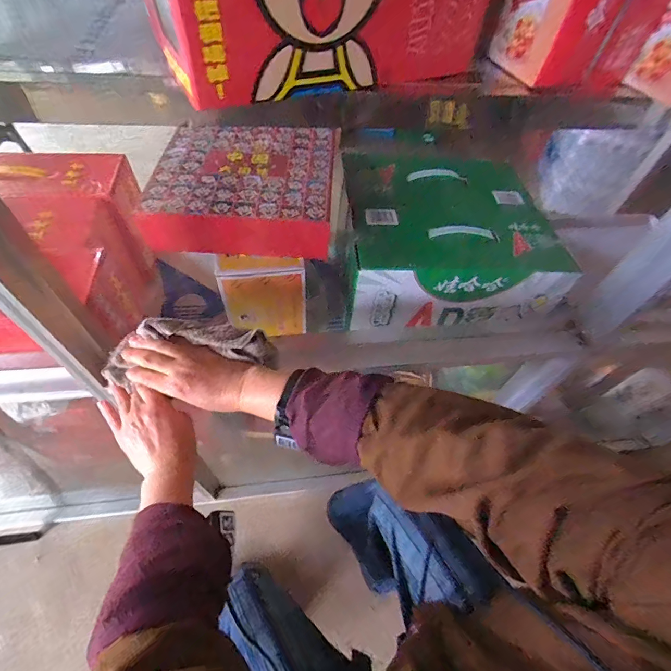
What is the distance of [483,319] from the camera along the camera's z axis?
60.5 cm

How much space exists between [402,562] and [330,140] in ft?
2.280

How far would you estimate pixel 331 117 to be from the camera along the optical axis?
2.008 ft

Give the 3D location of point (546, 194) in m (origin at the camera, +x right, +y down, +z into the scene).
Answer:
(1.266, -0.848, 2.201)

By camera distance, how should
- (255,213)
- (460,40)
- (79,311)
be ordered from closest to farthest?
(460,40) → (79,311) → (255,213)

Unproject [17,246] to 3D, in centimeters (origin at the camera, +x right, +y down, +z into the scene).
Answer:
(-29.4, -8.2, 34.0)

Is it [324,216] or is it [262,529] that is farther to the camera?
[262,529]

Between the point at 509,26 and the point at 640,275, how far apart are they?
2.973ft

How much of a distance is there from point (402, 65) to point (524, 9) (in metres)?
0.127

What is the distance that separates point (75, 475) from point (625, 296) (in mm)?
1636

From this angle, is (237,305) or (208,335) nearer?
(208,335)

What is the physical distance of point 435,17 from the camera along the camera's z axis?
0.988 feet

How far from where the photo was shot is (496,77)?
1.237 feet

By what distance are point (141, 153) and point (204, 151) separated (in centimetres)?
17.5

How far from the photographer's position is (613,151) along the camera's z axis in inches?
65.97

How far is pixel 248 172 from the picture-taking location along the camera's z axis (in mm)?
549

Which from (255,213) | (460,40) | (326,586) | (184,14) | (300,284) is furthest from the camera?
(326,586)

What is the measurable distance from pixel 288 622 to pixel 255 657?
58 millimetres

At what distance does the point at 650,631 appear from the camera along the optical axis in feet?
0.571

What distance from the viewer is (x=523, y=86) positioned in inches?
13.78

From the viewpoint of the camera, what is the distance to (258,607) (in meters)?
0.541

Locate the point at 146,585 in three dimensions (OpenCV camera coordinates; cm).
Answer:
(-15.0, 19.8, 29.1)
